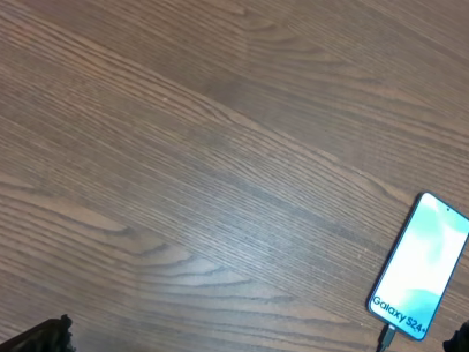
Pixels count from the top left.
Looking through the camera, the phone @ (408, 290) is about 0.413 metres away.
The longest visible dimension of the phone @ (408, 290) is 0.154 metres.
